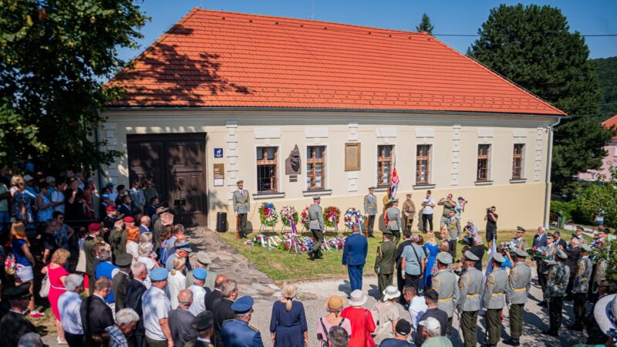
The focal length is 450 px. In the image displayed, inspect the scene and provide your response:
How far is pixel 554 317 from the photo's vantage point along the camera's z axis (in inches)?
368

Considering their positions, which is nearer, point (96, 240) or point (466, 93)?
point (96, 240)

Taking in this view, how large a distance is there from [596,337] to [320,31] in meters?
16.7

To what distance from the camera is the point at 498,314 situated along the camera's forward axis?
27.8ft

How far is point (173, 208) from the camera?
15.0m

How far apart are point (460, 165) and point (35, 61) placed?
1706cm

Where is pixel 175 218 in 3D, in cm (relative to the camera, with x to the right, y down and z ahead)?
(-446, 151, 1500)

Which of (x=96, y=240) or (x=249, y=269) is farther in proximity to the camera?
(x=249, y=269)

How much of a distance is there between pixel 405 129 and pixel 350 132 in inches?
106

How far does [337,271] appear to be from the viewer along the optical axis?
12.2 meters

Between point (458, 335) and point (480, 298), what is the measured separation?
101 cm

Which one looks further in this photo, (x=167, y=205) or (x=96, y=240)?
(x=167, y=205)

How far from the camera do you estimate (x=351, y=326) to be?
6012 mm

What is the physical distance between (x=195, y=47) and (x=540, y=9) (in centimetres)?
2637

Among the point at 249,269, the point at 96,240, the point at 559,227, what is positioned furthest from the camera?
the point at 559,227

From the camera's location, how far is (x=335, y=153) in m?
17.5

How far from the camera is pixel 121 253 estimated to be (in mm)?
8555

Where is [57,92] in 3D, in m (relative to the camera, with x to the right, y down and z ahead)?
(-5.29, -1.70, 9.43)

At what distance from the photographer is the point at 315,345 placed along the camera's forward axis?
791 centimetres

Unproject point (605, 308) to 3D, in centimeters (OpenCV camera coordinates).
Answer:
(316, 144, 477)

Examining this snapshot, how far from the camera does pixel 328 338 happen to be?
199 inches

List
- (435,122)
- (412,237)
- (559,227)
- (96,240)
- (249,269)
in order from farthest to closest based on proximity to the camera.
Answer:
(559,227) → (435,122) → (249,269) → (412,237) → (96,240)

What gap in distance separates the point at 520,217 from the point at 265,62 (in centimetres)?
1468
